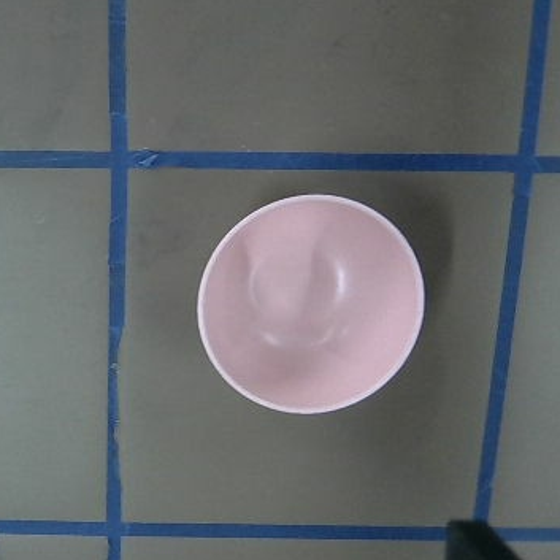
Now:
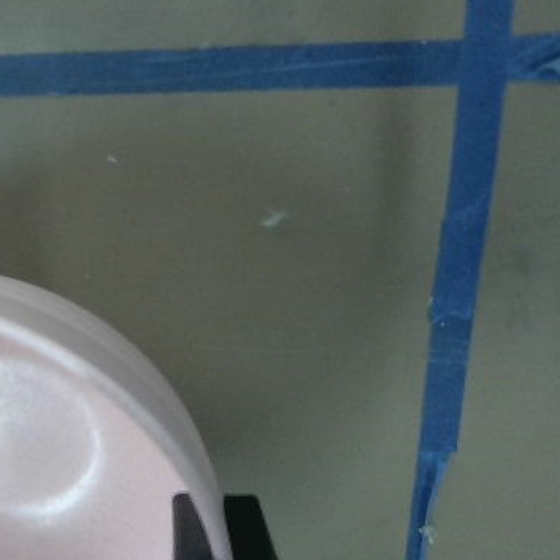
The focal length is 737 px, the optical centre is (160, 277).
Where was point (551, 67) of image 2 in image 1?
[142, 163]
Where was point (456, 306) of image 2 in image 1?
[118, 259]
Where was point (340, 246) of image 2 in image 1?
[70, 232]
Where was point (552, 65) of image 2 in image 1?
[143, 162]
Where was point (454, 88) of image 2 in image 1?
[109, 169]
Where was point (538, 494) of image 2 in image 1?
[161, 345]
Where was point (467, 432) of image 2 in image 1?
[128, 316]
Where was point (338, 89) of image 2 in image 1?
[65, 168]
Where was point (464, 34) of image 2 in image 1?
[111, 149]
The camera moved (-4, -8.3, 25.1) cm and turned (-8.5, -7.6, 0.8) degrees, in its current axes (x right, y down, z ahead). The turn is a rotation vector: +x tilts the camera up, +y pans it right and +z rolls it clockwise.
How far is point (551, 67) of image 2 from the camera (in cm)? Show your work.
In image 1: (142, 163)
Lens distortion: small
With the camera's turn undone = (142, 163) rotated by (8.5, 7.6, -0.8) degrees = (239, 46)
Disparity in x = 239 - 551 = -312 px
Pixels from centre = 239 - 160 = 79 px
Depth = (focal length * move right - pixels from centre * move ahead) / disparity = (737 * (-4) - 79 * 25.1) / (-312) = (-2948 - 1982.9) / (-312) = -4930.9 / (-312) = 15.8 cm
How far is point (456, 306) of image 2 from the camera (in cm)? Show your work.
In image 1: (118, 259)
Lens distortion: small
With the camera's turn undone = (118, 259) rotated by (8.5, 7.6, -0.8) degrees = (215, 148)
Disparity in x = 215 - 456 = -241 px
Pixels from centre = 215 - 160 = 55 px
Depth = (focal length * move right - pixels from centre * move ahead) / disparity = (737 * (-4) - 55 * 25.1) / (-241) = (-2948 - 1380.5) / (-241) = -4328.5 / (-241) = 18.0 cm
